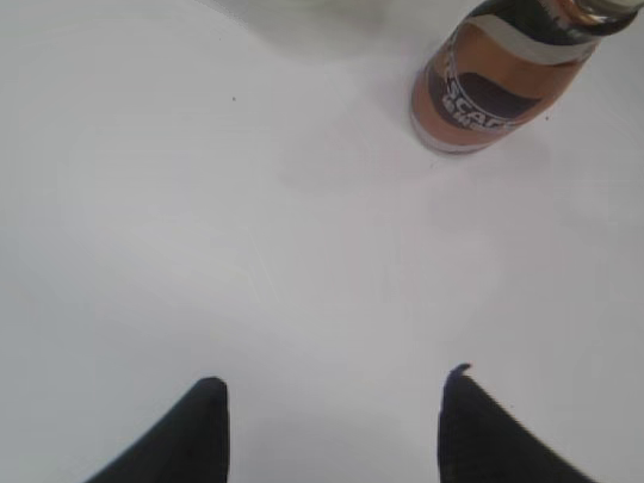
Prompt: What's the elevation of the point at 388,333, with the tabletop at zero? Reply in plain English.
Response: Measured up from the tabletop, the point at 388,333 is at 0 mm.

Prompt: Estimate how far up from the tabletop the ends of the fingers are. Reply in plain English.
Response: The fingertips are 193 mm off the tabletop.

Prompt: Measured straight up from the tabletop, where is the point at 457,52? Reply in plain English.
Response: Measured up from the tabletop, the point at 457,52 is at 68 mm.

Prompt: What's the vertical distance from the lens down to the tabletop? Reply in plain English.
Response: The camera is 313 mm above the tabletop.

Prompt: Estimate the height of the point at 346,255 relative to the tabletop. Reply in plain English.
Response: Measured up from the tabletop, the point at 346,255 is at 0 mm.

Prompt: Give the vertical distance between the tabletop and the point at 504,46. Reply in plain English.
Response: Measured up from the tabletop, the point at 504,46 is at 97 mm.

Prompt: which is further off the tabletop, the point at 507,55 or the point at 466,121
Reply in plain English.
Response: The one that's higher is the point at 507,55.

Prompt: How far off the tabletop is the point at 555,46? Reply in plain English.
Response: The point at 555,46 is 112 mm above the tabletop.

